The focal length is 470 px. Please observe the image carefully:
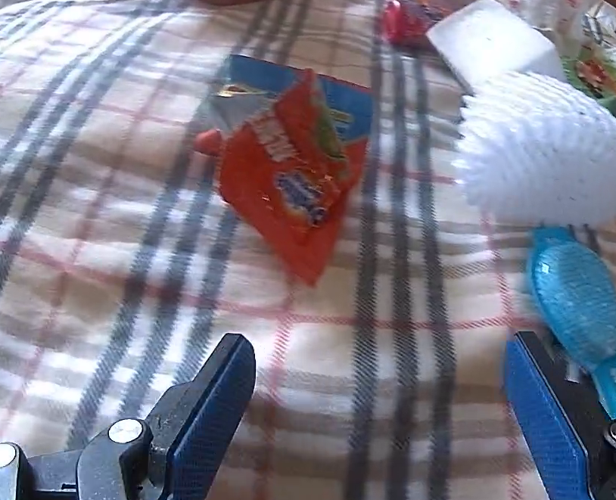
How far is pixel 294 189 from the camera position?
164mm

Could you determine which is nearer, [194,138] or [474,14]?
[194,138]

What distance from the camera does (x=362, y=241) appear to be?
17.7 centimetres

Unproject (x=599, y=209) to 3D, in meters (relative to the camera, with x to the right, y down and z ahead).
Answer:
(0.125, -0.016, 0.172)

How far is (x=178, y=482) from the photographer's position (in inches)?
2.87

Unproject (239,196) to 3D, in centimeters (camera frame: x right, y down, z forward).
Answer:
(-2.2, -1.7, 14.8)

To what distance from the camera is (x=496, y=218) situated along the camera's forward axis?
19.3 centimetres

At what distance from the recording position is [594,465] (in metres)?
0.063

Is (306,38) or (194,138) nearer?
(194,138)

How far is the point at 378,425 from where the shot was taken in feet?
0.426

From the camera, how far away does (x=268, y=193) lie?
157 mm

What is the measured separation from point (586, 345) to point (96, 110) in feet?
0.735

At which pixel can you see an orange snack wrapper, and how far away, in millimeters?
(287, 169), 161 millimeters

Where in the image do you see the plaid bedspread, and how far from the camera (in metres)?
(19, 253), 0.148 metres

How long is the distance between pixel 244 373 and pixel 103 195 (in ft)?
0.321

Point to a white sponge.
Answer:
[492,41]

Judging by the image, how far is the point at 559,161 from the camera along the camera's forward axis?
6.32 inches

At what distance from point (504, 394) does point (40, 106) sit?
0.227 metres

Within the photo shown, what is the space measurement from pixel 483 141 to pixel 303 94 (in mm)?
71

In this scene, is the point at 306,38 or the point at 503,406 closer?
the point at 503,406
